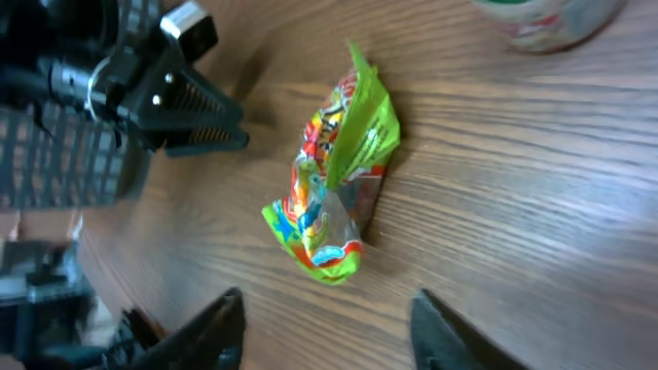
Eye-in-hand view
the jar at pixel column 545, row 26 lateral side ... right
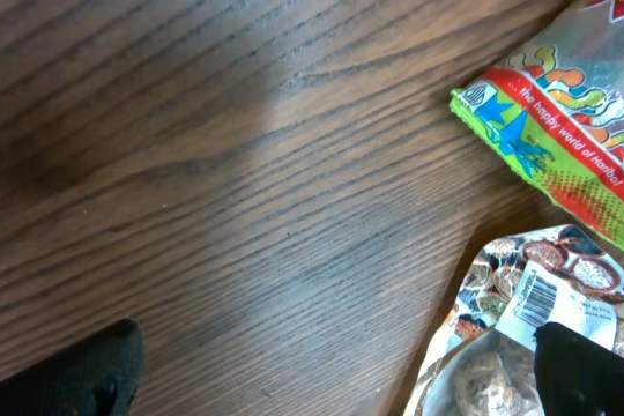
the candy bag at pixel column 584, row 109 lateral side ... right
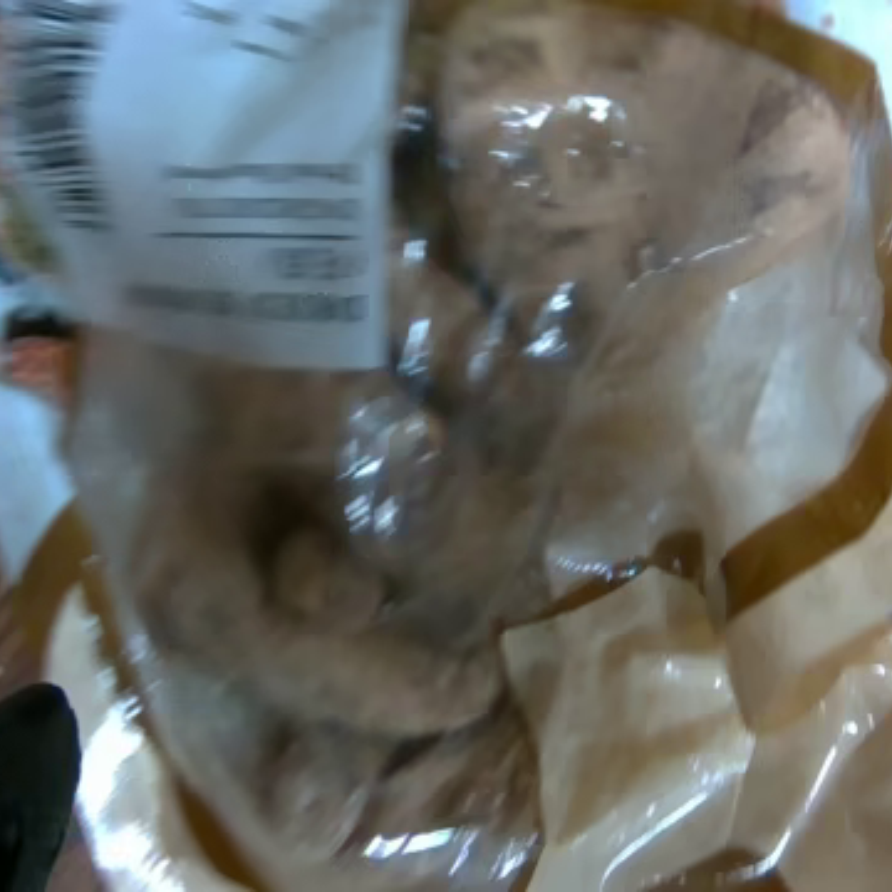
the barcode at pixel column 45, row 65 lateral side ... left
